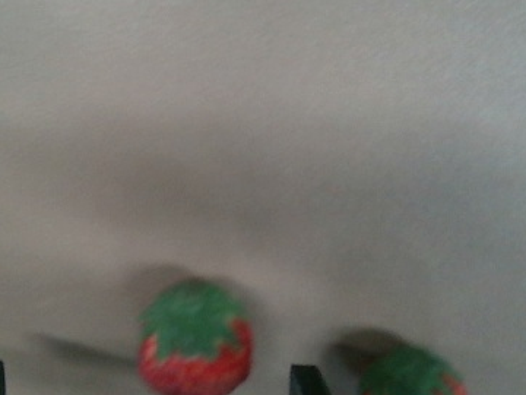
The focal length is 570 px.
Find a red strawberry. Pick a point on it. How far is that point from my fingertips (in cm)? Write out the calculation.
Where the fingertips would meet: pixel (151, 383), depth ≈ 16.4 cm
Red strawberry: pixel (196, 344), depth ≈ 14.4 cm
Forward = object depth - fingertip depth = 14.4 - 16.4 = -2.0 cm
Right of the fingertips ≈ 1.3 cm
Down from the fingertips ≈ -1.7 cm
Total distance = √(forward² + right² + down²) = √((-2.0)² + 1.3² + (-1.7)²) = 2.9 cm
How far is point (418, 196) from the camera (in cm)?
16.0
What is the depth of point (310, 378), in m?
0.141
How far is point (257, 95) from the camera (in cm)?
15.3
